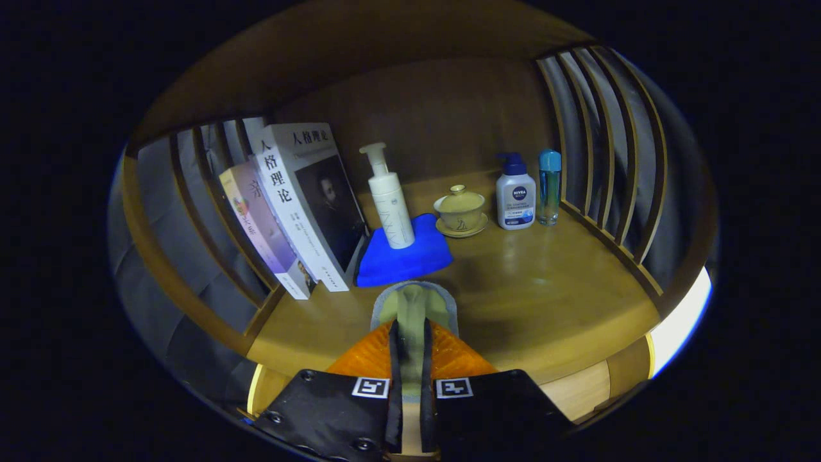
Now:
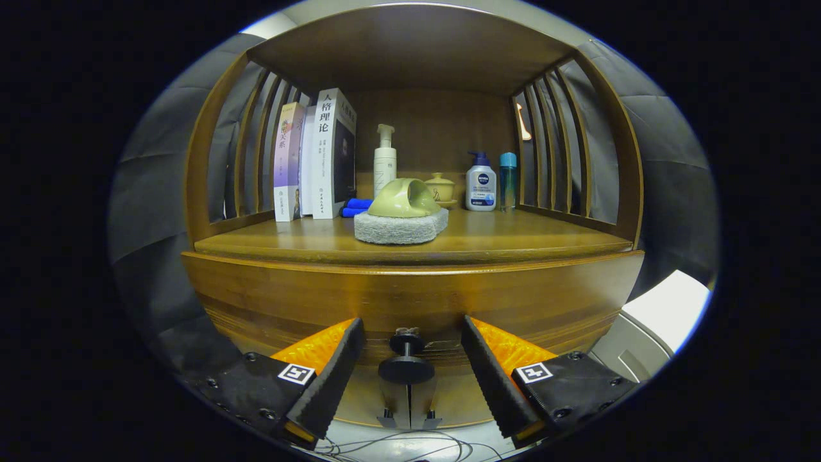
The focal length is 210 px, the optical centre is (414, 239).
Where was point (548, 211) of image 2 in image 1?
[595, 235]
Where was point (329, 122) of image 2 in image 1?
[287, 186]
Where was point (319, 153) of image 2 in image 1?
[298, 230]
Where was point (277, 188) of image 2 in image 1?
[278, 275]
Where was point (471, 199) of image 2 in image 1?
[504, 218]
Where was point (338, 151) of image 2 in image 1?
[321, 205]
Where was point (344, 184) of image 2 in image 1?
[348, 231]
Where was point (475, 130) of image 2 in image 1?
[497, 111]
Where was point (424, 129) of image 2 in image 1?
[426, 122]
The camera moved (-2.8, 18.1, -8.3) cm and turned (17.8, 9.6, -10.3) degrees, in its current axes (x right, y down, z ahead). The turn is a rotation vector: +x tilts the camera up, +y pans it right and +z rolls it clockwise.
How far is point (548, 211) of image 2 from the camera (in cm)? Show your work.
In image 1: (595, 235)
Lens distortion: too large to triangulate
Estimated depth ~ 34.5 cm
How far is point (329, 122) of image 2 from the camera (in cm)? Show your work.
In image 1: (287, 186)
Lens distortion: too large to triangulate
Estimated depth ~ 27.2 cm
